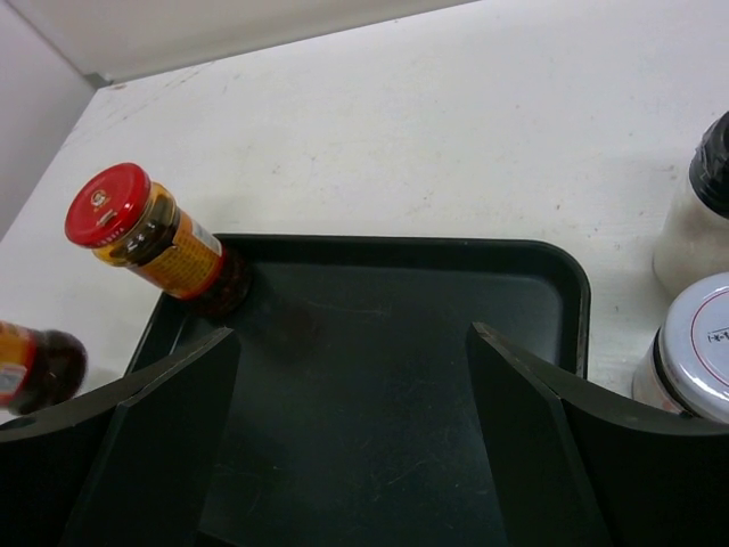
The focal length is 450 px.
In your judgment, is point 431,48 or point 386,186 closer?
point 386,186

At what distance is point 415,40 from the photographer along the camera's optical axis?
476mm

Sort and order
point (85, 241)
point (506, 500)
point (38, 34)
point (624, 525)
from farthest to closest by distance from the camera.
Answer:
point (38, 34) > point (85, 241) > point (506, 500) > point (624, 525)

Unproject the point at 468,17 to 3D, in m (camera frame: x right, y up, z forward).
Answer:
(0.107, 0.271, 0.463)

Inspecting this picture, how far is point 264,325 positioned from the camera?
369mm

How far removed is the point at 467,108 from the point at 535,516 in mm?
375

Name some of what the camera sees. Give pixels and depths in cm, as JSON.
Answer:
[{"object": "grey-lidded jar", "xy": [709, 343], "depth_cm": 16.9}, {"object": "black-topped white bottle", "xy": [701, 218], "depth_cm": 20.9}]

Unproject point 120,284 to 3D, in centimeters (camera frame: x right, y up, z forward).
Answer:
(-25.6, -0.7, 46.2)

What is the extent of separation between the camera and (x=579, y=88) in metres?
0.368

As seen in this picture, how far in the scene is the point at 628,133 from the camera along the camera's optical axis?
332 millimetres

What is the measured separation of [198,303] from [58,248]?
29.9cm

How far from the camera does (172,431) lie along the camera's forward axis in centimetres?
9.9

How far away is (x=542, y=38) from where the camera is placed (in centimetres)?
41.0

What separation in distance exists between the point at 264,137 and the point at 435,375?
13.00 inches

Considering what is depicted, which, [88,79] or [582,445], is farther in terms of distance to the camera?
[88,79]

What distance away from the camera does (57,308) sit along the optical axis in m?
0.483

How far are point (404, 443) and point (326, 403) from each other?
64 mm

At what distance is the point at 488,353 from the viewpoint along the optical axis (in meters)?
0.123
